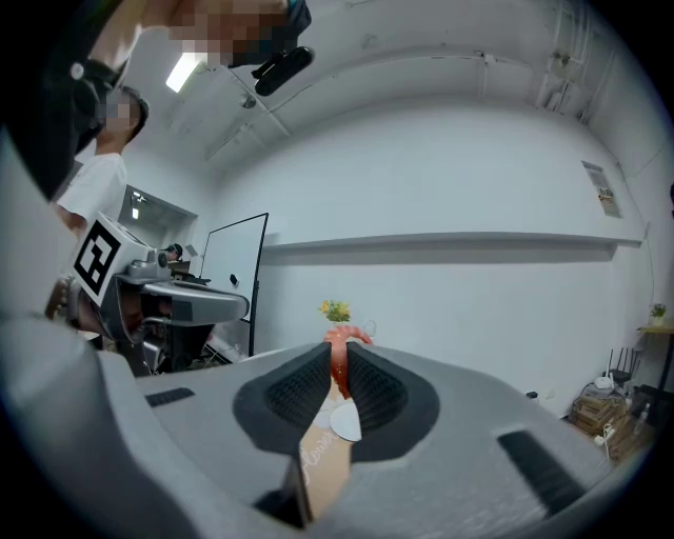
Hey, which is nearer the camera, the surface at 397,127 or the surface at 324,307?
surface at 324,307
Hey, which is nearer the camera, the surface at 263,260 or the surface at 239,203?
surface at 263,260
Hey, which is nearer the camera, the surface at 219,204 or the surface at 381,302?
surface at 381,302
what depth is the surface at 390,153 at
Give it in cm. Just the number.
105.4
